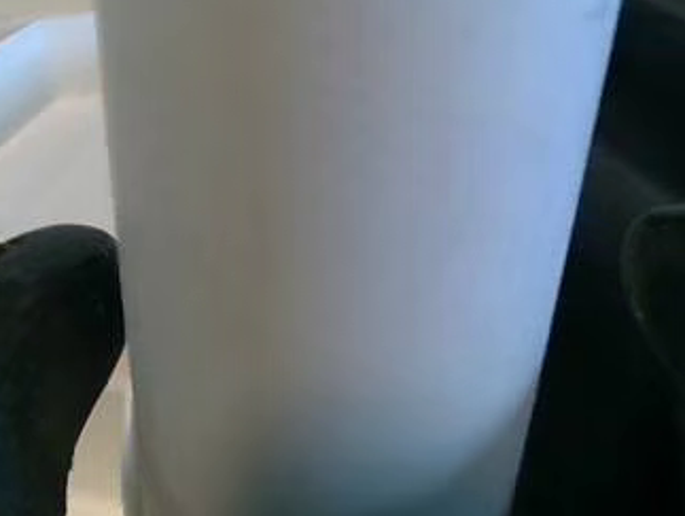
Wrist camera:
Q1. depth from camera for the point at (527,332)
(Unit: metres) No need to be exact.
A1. 0.07 metres

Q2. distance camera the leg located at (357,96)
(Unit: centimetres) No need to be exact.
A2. 5 centimetres

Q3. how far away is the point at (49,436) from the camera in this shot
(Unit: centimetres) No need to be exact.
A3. 7 centimetres

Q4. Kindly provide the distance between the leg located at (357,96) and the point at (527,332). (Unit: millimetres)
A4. 26 millimetres

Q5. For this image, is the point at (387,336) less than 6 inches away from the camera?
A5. yes

